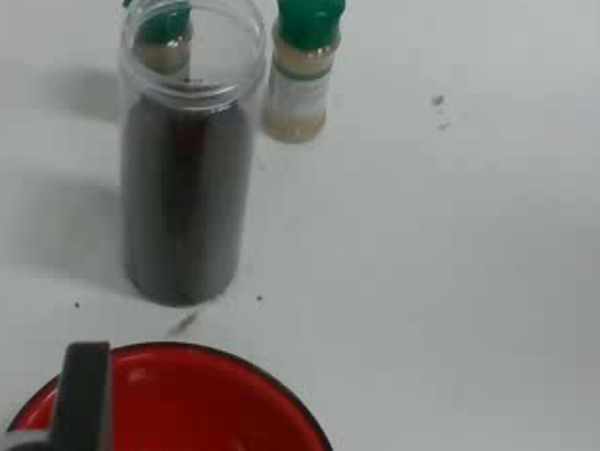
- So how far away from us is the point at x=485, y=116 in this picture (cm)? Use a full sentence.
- The photo places the point at x=485, y=116 at a depth of 70.8 centimeters.
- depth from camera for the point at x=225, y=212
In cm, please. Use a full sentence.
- The point at x=225, y=212 sits 55.8 centimeters from the camera.
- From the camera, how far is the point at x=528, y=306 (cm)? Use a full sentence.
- The estimated depth of the point at x=528, y=306 from the camera is 63.5 centimeters.
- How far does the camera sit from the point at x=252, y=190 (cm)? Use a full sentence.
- From the lens, the point at x=252, y=190 is about 66.1 centimeters away.
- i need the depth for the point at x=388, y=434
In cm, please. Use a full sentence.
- By my estimate, the point at x=388, y=434 is 58.5 centimeters from the camera.
